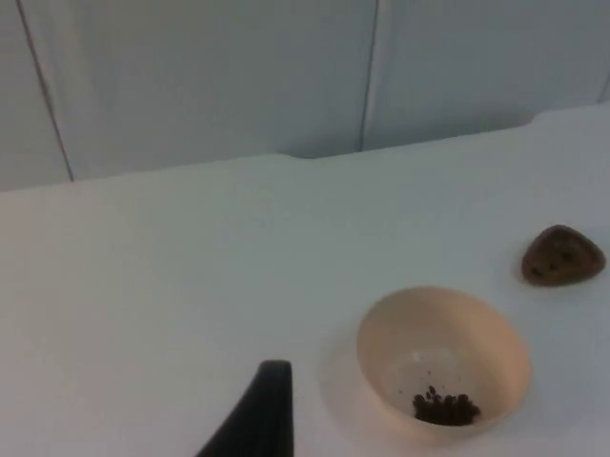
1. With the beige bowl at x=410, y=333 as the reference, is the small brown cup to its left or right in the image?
right
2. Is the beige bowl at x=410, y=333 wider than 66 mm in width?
yes
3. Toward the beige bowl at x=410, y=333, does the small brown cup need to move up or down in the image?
down
